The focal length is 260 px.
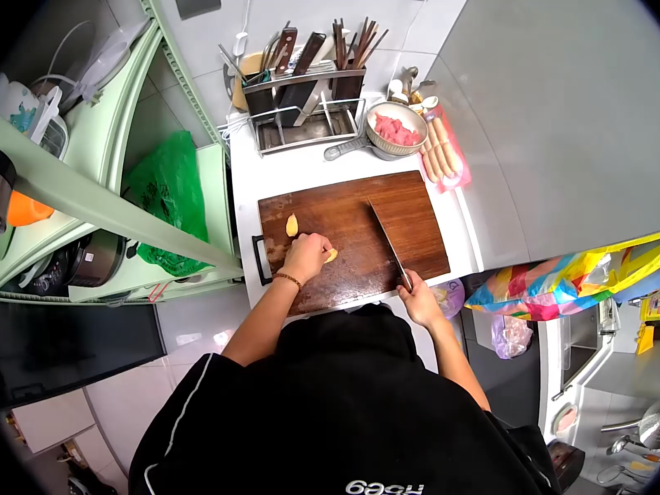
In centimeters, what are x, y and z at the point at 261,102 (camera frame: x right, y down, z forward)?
(-16.1, -33.2, 50.4)

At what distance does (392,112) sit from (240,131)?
43.7 centimetres

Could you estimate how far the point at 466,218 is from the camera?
63.4 cm

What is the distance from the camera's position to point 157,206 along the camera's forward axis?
0.597 metres

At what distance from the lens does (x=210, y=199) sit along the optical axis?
66.1cm

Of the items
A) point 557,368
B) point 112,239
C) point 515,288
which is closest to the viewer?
point 515,288

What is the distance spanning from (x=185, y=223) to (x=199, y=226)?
0.049 m

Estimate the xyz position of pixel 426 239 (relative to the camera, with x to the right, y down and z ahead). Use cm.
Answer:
(25.1, -2.0, 63.3)

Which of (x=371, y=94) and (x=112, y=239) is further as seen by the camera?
(x=371, y=94)

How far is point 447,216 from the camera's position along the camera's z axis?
2.201 feet

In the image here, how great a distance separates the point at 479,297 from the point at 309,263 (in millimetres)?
485

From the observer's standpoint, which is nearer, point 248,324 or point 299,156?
point 248,324

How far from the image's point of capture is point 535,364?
0.684 metres

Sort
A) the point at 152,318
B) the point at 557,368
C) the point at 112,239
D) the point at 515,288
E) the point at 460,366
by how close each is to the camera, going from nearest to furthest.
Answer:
the point at 460,366, the point at 515,288, the point at 112,239, the point at 557,368, the point at 152,318

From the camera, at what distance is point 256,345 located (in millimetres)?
355

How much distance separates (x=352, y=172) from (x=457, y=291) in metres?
1.010

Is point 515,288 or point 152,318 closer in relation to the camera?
point 515,288

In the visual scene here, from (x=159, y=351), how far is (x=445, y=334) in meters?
1.634

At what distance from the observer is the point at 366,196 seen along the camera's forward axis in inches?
25.05

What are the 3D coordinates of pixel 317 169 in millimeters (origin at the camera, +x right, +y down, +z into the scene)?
(-33, -205, 653)

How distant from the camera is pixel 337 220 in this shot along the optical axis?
0.624 m

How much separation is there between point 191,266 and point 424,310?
54.2 centimetres

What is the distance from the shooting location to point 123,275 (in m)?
0.632
